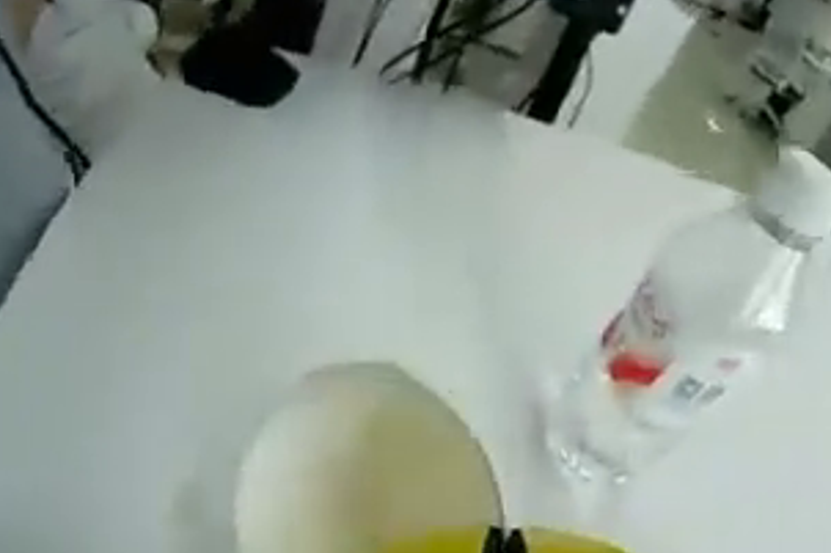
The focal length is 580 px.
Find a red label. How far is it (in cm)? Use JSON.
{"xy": [637, 367], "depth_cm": 22.2}
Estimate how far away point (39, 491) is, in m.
0.159
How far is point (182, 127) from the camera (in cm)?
34.8
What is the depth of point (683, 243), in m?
0.215
